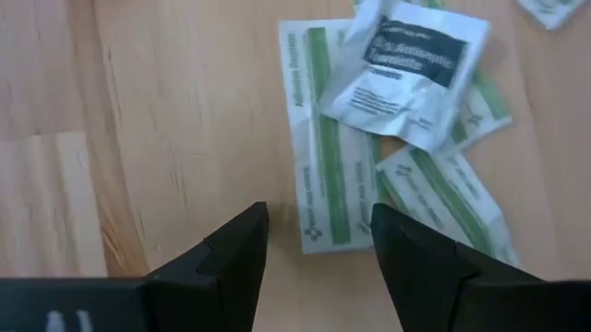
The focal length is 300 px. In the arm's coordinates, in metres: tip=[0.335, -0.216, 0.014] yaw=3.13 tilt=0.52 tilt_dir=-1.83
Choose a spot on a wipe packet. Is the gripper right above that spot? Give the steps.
Wipe packet: pixel (407, 68)
Spot straight below the gripper: (322, 220)
Error right in the image: about 0.034 m
Error up in the image: about 0.059 m
Image right, in the arm's axes = (cos(yaw), sin(yaw)) = (cos(3.13), sin(3.13)) = (-1.000, 0.012)
Image up, in the arm's axes = (-sin(yaw), cos(yaw)) = (-0.012, -1.000)
Move = error right * image right + error up * image up = 0.034 * (-1.000, 0.012) + 0.059 * (-0.012, -1.000) = (-0.035, -0.059) m
Goal = tip + move = (0.335, -0.216) + (-0.035, -0.059) = (0.300, -0.275) m
Distance to move = sqrt((-0.035)^2 + (-0.059)^2) = 0.069 m
Lined up (within 0.02 m)? 0.069 >= 0.02, so no
